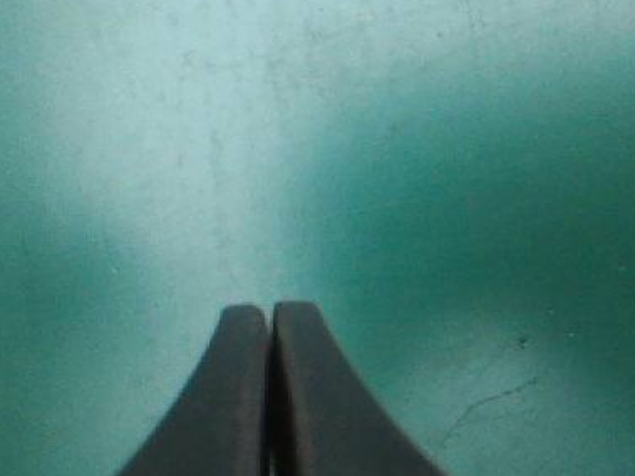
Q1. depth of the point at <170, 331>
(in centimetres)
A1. Roughly 23.9 centimetres.

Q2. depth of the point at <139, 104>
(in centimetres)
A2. Roughly 23.3 centimetres.

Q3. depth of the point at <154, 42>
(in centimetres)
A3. Roughly 23.4 centimetres.

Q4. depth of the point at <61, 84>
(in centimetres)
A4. Roughly 22.6 centimetres.

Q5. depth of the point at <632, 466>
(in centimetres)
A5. Roughly 29.0 centimetres.

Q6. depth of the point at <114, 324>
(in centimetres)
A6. Roughly 23.4 centimetres.

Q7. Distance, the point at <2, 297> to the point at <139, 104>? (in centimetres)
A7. Roughly 6.5 centimetres.

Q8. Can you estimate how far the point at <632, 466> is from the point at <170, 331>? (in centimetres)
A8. Roughly 16.0 centimetres.

